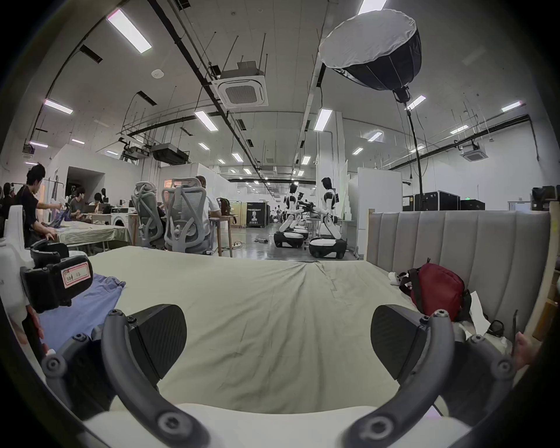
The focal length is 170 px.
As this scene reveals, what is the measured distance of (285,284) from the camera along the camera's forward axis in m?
0.692

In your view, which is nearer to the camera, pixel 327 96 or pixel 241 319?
pixel 241 319

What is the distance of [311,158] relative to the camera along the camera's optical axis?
6.977 m

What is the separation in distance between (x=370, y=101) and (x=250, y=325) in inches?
266.25

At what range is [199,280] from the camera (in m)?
0.663

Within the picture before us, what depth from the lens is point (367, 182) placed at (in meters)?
2.860

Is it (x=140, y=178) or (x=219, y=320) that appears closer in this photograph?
(x=219, y=320)

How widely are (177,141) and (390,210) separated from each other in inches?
320.67

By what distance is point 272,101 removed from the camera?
488.8cm

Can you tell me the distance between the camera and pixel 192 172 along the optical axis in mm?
6216

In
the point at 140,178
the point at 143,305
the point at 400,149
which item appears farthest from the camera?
the point at 400,149

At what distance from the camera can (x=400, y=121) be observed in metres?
4.724

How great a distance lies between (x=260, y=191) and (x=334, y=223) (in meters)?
5.257

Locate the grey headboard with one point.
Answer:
(454, 239)

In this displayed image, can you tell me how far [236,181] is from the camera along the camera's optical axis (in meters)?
7.678

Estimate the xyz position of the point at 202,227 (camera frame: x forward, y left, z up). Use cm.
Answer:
(154.8, 77.5, -3.0)

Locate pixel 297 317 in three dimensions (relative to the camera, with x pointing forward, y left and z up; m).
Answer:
(0.449, -0.053, -0.280)

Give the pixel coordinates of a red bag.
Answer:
(435, 290)

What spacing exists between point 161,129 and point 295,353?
340.56 inches
